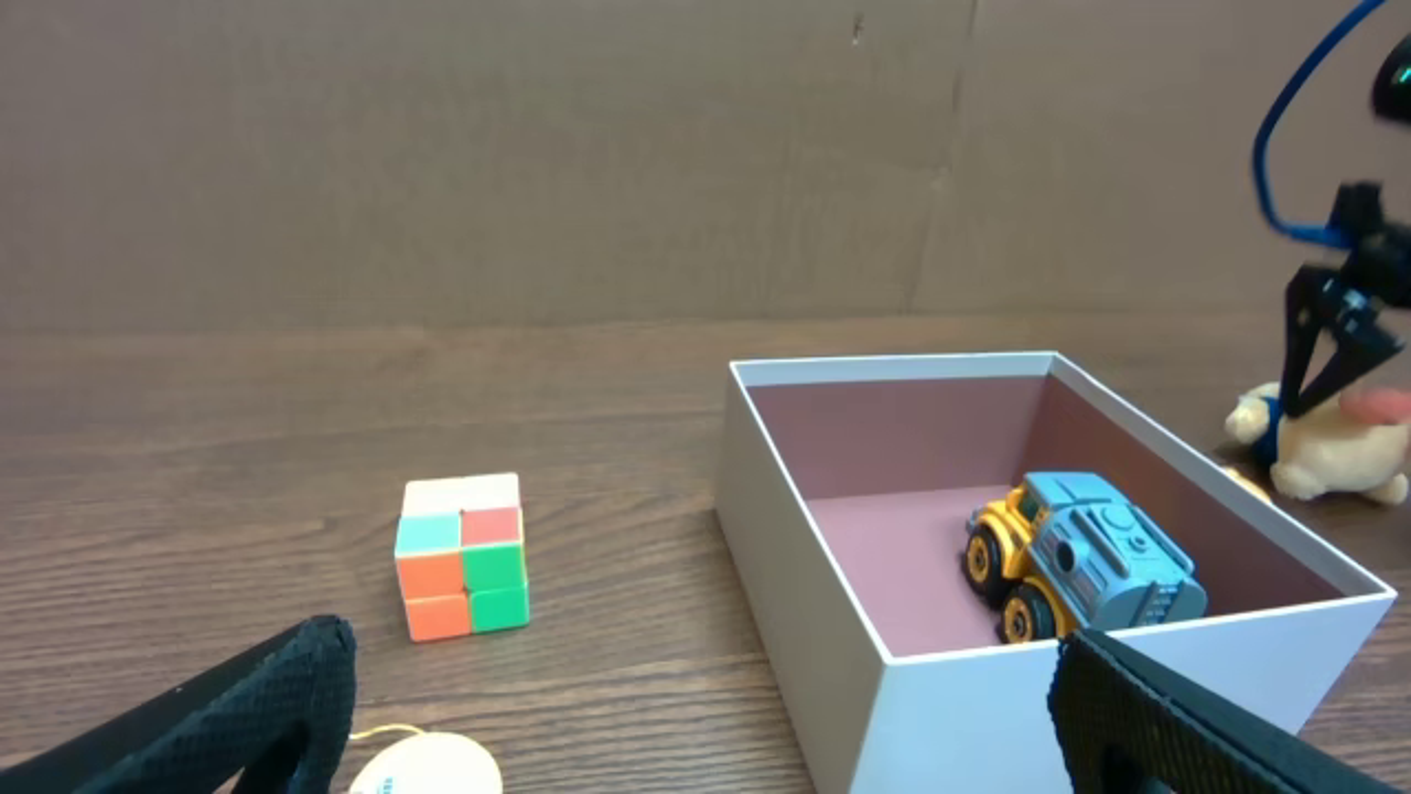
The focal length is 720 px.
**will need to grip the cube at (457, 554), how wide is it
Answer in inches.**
2 in wide.

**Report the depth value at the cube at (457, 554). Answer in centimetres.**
It's roughly 28 cm from the lens.

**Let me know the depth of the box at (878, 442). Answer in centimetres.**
40 cm, roughly.

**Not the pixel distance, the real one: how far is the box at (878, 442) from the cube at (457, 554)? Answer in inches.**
Roughly 9 in.

